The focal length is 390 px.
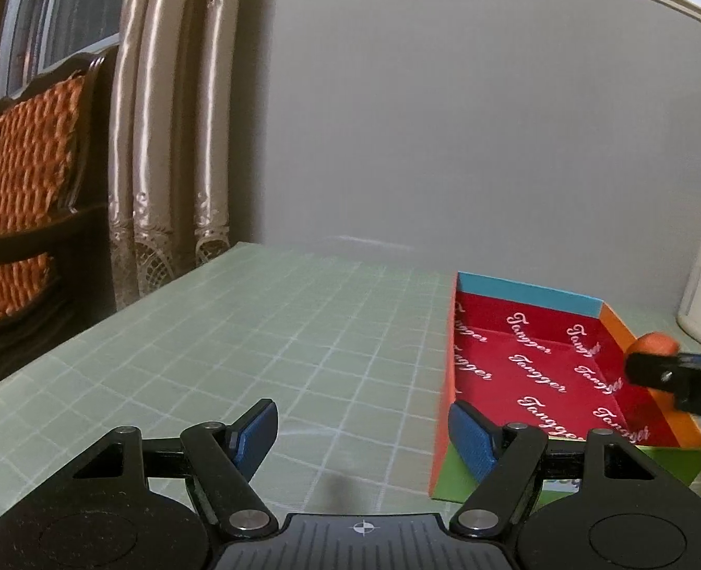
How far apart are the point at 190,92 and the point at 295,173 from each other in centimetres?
23.3

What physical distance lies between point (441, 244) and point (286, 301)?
286 millimetres

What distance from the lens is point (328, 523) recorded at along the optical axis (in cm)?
5.8

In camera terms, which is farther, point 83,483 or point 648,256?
point 648,256

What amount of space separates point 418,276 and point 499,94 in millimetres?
300

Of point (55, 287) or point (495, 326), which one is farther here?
point (55, 287)

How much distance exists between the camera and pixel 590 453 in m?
0.07

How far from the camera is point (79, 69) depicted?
57.4 cm

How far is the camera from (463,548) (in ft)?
0.16

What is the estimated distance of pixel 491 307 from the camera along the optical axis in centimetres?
37.3

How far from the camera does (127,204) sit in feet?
1.77

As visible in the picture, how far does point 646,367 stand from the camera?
0.15 metres

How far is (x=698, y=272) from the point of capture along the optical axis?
396 mm

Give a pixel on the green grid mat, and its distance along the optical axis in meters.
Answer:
(260, 328), 0.352 meters

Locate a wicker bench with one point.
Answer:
(9, 203)

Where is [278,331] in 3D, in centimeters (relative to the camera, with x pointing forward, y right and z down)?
(34.9, -6.6, 4.2)

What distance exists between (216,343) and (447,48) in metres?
0.51

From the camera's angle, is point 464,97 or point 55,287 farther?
point 55,287

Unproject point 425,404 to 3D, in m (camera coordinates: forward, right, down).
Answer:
(0.265, 0.053, 0.085)
